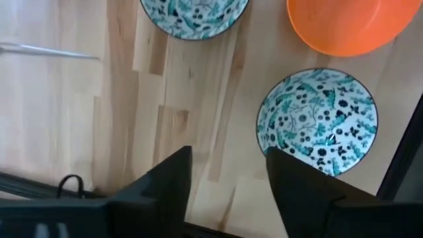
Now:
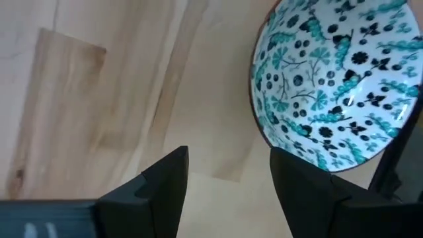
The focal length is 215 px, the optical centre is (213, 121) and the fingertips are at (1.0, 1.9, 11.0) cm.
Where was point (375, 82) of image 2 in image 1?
[354, 120]
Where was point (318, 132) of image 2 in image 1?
[317, 152]
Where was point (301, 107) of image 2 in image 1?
[306, 135]
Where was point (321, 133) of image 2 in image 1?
[319, 152]
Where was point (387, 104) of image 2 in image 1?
[360, 136]
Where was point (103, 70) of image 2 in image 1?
[188, 122]
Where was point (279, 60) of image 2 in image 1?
[287, 107]
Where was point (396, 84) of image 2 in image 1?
[364, 123]
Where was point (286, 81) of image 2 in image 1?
[294, 119]
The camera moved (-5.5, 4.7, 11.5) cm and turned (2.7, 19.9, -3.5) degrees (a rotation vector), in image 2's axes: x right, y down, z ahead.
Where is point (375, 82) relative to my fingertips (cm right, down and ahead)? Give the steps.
Same point in image 1: (354, 120)
Lens distortion: small
Without the rotation = (354, 120) rotated by (-2.7, -19.9, 3.5) degrees = (264, 135)
Disparity in x = 264 - 375 = -111 px
Pixels from centre = 264 - 213 = 51 px
Depth = (focal length · move right - pixels from centre · move ahead) / disparity = (215 · (-5.5) - 51 · 11.5) / (-111) = (-1182.5 - 586.5) / (-111) = -1769 / (-111) = 15.9 cm
Right of the camera ≈ 12.2 cm
Down from the camera ≈ -2.9 cm
Offset = (right, down, depth) - fingertips = (12.2, -2.9, 15.9) - (1.0, 1.9, 11.0) = (11.2, -4.8, 4.9) cm
Is that point where the fingertips would close? no
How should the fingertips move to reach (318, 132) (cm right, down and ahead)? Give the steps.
Same point in image 1: (317, 152)
Lens distortion: small
Without the rotation = (317, 152) rotated by (-2.7, -19.9, 3.5) degrees = (234, 163)
Disparity in x = 234 - 318 = -84 px
Pixels from centre = 234 - 213 = 21 px
Depth = (focal length · move right - pixels from centre · move ahead) / disparity = (215 · (-5.5) - 21 · 11.5) / (-84) = (-1182.5 - 241.5) / (-84) = -1424 / (-84) = 17.0 cm
Right of the camera ≈ 8.4 cm
Down from the camera ≈ 0.9 cm
Offset = (right, down, depth) - fingertips = (8.4, 0.9, 17.0) - (1.0, 1.9, 11.0) = (7.4, -1.0, 6.0) cm
Is that point where the fingertips would close? no
